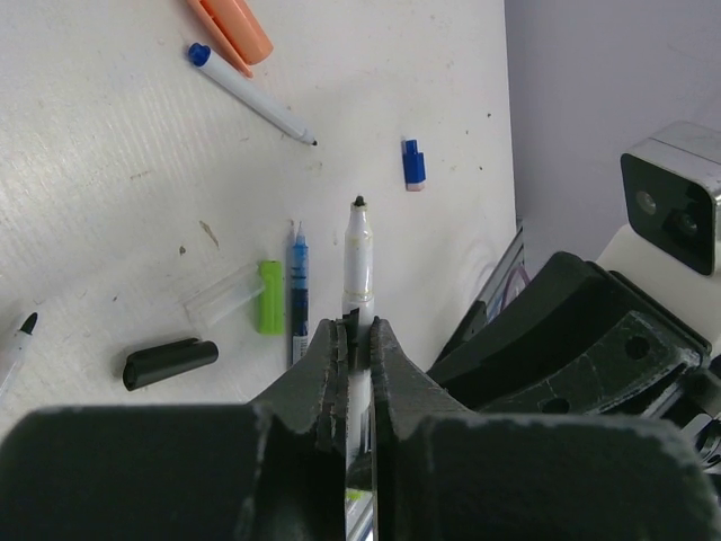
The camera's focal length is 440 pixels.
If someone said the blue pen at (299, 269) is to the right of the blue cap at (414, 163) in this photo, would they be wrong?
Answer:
yes
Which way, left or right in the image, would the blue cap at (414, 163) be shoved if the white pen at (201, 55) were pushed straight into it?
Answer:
right
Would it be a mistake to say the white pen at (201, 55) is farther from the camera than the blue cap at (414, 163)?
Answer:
yes
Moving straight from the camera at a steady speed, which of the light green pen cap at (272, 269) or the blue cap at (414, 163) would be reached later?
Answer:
the blue cap
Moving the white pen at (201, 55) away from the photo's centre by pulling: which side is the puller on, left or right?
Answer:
left
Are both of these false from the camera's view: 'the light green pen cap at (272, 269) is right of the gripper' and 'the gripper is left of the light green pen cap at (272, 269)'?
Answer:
yes
